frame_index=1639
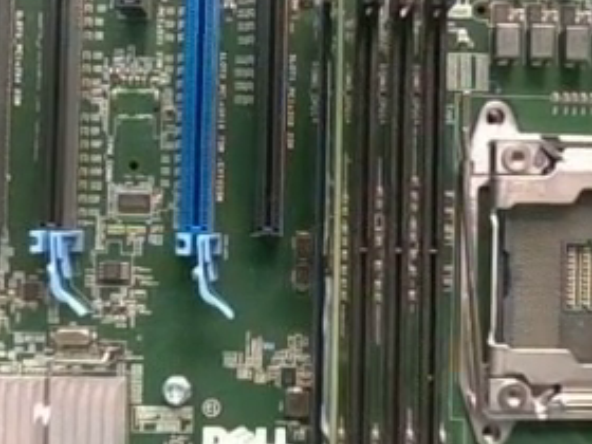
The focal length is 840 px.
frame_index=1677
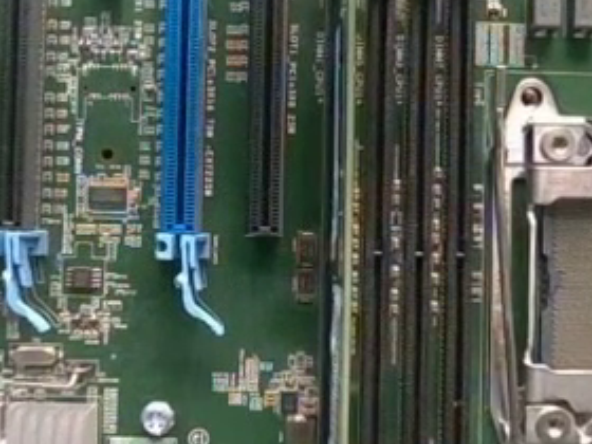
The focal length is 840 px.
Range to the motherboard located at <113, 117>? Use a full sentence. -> The range from the camera to the motherboard located at <113, 117> is 21.3cm.
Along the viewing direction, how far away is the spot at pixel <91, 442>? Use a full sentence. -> The spot at pixel <91, 442> appears at a camera distance of 20.7cm.
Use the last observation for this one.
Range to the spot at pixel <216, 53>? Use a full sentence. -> From the lens, the spot at pixel <216, 53> is about 21.3cm away.
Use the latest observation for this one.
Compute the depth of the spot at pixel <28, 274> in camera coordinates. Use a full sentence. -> The spot at pixel <28, 274> appears at a camera distance of 20.1cm.
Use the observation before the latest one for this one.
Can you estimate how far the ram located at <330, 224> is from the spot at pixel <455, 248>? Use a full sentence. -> A straight line from the spot at pixel <455, 248> to the ram located at <330, 224> would be 3.9cm long.
